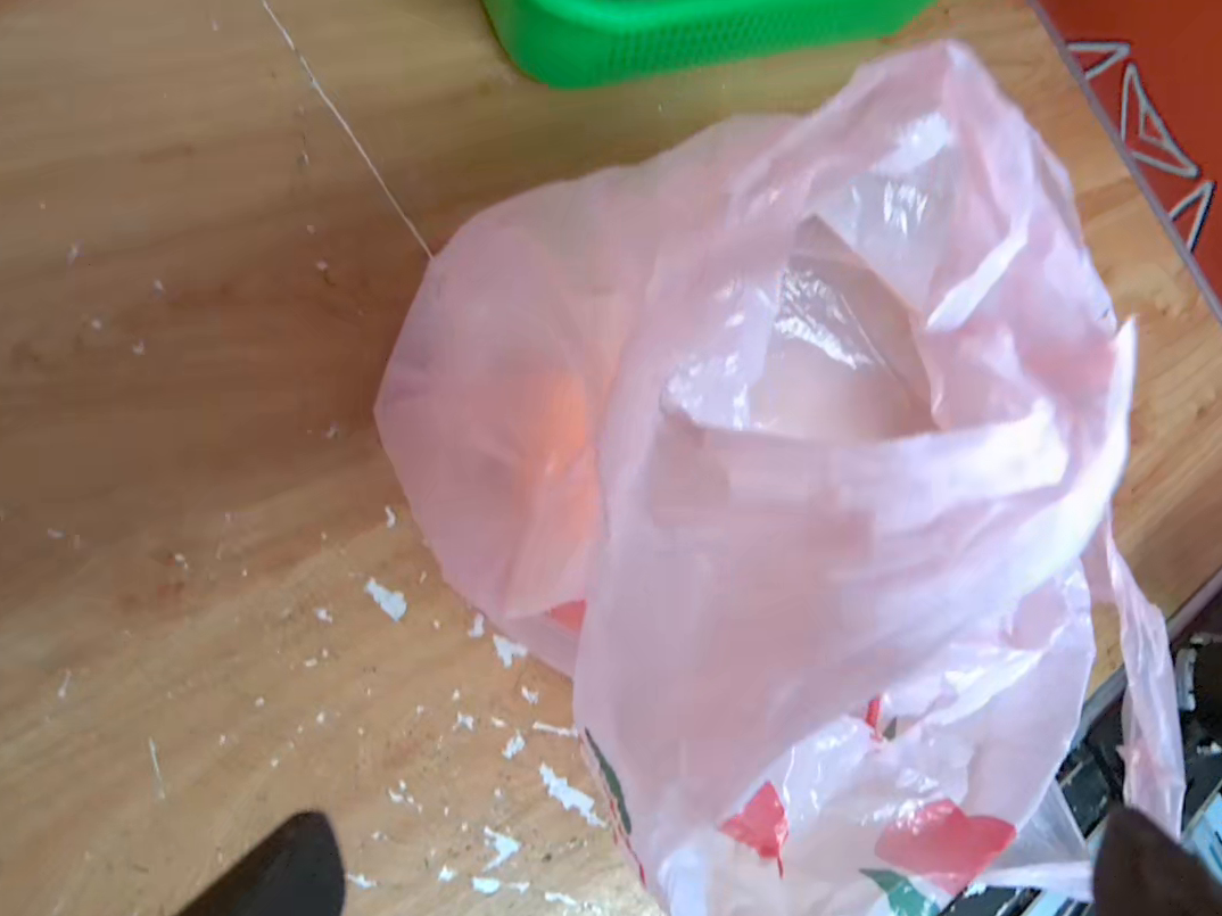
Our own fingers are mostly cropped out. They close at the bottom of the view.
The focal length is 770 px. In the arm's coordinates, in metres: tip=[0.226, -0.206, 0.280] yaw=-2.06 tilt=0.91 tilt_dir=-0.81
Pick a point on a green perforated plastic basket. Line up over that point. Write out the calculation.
Green perforated plastic basket: pixel (667, 19)
Where the gripper would land: (467, 779)
Error right in the image ≈ 0.048 m
Error up in the image ≈ 0.317 m
Image right, in the arm's axes = (cos(yaw), sin(yaw)) = (cos(-2.06), sin(-2.06)) = (-0.470, -0.883)
Image up, in the arm's axes = (-sin(yaw), cos(yaw)) = (0.883, -0.470)
Move = error right · image right + error up · image up = 0.048 · (-0.470, -0.883) + 0.317 · (0.883, -0.470) = (0.257, -0.191) m
Target = tip + move = (0.226, -0.206) + (0.257, -0.191) = (0.483, -0.397) m
Distance to move = √(0.257² + (-0.191)²) = 0.320 m
Already lined up (within 0.02 m)? 0.320 ≥ 0.02, so no
